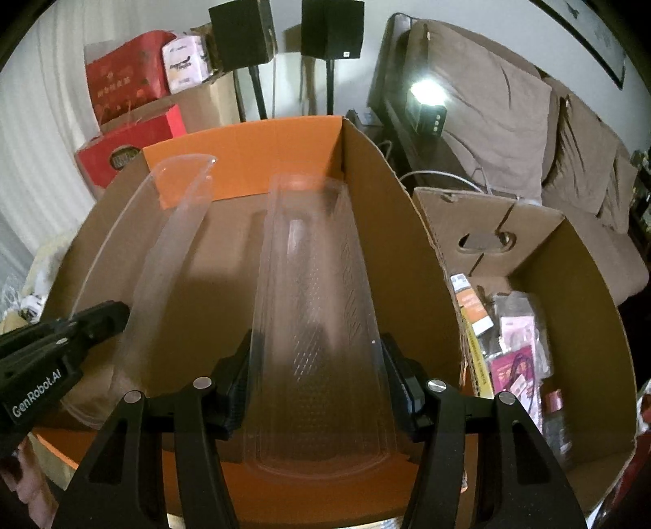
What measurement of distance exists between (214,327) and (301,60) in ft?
3.113

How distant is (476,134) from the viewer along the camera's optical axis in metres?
0.535

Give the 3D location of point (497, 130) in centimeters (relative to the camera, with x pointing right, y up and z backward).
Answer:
(53.9, 42.1, -52.6)

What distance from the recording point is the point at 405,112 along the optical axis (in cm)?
50.5

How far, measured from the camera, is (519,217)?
22.2 cm

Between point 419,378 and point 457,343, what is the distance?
0.088ft

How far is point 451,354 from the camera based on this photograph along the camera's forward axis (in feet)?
0.310

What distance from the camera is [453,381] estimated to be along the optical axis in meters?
0.088

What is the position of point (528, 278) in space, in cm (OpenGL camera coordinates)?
(31.7, -1.3, -28.1)

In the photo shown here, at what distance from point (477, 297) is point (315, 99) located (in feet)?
2.991

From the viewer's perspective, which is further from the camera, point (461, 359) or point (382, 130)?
point (382, 130)

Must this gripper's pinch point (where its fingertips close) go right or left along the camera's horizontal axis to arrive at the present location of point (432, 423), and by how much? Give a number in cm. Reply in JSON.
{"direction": "right", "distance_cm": 3.4}

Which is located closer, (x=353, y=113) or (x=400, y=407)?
(x=400, y=407)

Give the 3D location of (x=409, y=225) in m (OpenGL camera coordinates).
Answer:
(0.053, 0.026, -0.138)

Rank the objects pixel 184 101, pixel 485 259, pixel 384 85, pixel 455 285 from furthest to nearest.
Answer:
pixel 384 85, pixel 184 101, pixel 485 259, pixel 455 285

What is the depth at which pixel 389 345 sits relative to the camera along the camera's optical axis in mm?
98

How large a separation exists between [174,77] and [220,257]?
59.3 centimetres

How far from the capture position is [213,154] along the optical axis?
23.0cm

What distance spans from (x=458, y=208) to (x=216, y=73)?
28.31 inches

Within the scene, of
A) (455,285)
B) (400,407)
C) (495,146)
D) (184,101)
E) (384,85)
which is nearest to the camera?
(400,407)

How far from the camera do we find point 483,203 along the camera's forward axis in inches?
8.41

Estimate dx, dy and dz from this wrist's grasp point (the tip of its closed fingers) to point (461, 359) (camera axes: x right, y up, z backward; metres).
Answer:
(0.057, 0.000, 0.043)

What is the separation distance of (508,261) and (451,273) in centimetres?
10.0

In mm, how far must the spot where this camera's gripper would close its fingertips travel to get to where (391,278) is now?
65

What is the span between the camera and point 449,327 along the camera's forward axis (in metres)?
0.099

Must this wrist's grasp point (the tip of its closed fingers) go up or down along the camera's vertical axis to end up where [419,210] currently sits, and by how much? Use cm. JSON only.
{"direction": "up", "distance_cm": 8.6}

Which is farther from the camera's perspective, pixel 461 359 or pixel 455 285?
pixel 455 285
